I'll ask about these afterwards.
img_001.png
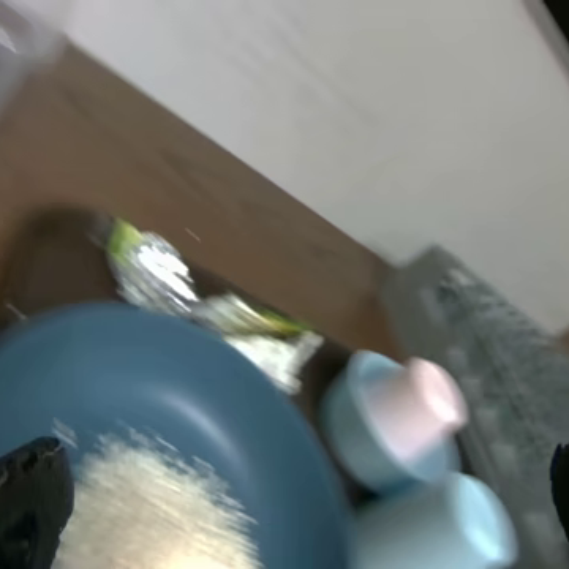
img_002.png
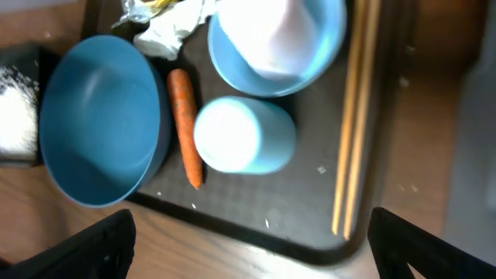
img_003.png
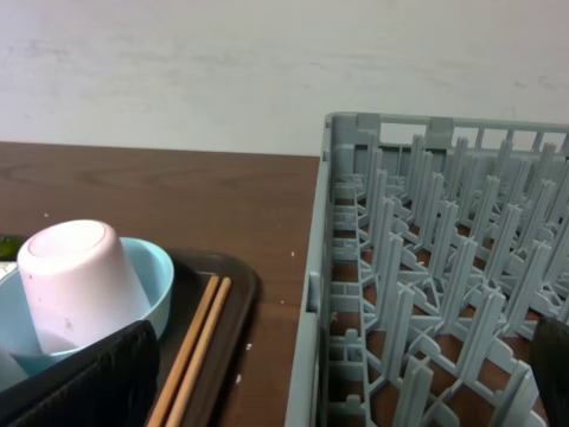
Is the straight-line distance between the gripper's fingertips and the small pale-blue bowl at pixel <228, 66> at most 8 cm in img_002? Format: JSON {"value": false}
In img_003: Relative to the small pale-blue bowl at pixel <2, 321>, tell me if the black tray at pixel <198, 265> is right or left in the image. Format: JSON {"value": "right"}
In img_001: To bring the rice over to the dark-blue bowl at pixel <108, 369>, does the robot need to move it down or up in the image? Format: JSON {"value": "up"}
